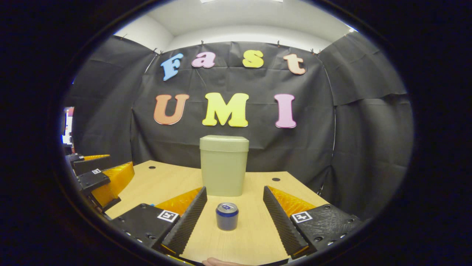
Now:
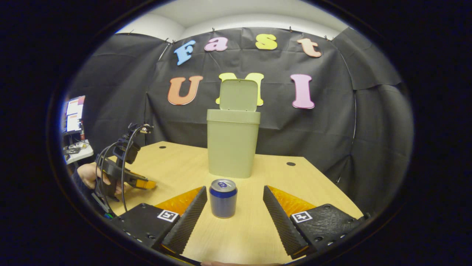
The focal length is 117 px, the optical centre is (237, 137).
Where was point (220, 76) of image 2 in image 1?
[206, 96]
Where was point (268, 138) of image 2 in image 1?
[253, 157]
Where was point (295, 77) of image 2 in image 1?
[279, 97]
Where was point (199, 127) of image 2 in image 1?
[186, 148]
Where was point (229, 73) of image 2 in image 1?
[215, 93]
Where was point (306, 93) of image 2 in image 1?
[288, 113]
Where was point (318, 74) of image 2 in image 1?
[301, 93]
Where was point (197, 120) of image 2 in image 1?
[184, 141]
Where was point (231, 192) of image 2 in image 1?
[233, 213]
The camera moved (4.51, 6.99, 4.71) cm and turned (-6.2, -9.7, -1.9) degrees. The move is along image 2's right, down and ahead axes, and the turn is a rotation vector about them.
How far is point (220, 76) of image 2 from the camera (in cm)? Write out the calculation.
In image 1: (206, 96)
Lens distortion: too large to triangulate
Estimated depth ≈ 79.9 cm
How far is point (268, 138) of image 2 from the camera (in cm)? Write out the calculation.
In image 1: (253, 157)
Lens distortion: small
Without the rotation = (253, 157) rotated by (6.2, 9.7, 1.9) degrees = (273, 146)
Parallax in y = 146 - 138 = 8 px, too small to triangulate
Estimated depth ≈ 77.8 cm
